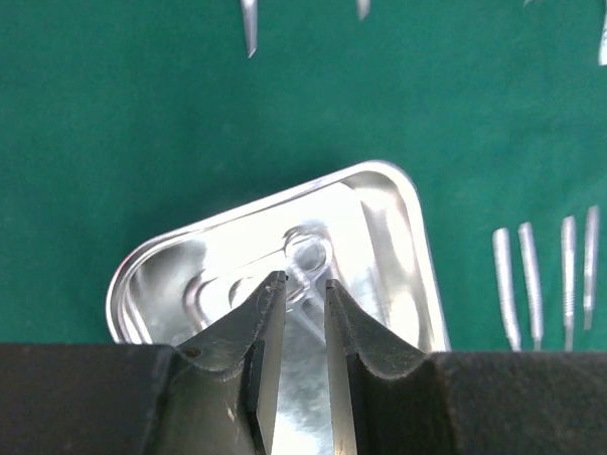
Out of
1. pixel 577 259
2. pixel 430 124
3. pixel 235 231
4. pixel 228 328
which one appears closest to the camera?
pixel 228 328

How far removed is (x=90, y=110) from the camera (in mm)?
180

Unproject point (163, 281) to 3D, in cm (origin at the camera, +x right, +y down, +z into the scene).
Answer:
(-7.1, 2.7, 19.9)

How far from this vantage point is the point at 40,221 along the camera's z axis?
174 mm

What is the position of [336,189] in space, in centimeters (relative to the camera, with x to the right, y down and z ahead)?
(2.0, -2.3, 23.9)

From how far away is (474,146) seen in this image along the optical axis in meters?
0.29

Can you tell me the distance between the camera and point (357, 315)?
0.335ft

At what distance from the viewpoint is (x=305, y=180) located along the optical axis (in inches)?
9.16

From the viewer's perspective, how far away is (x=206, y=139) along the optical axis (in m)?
0.20

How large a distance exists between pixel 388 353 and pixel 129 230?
0.508 ft

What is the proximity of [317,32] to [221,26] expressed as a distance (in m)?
0.06

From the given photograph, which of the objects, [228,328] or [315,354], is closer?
[228,328]

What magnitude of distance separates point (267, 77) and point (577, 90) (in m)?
0.29

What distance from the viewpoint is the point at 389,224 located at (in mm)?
254

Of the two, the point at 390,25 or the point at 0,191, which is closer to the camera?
the point at 0,191

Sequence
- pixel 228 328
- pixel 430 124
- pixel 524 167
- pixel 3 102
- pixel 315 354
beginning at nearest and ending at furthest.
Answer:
pixel 228 328
pixel 3 102
pixel 315 354
pixel 430 124
pixel 524 167

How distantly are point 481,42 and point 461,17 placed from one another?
1.00 inches

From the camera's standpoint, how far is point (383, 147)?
0.839 ft

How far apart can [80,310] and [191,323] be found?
0.05m

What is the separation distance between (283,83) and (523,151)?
21.5 centimetres

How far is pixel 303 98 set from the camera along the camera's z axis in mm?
228

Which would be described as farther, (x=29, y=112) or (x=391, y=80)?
(x=391, y=80)

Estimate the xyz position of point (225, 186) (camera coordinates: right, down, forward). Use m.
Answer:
(-0.042, -0.022, 0.211)
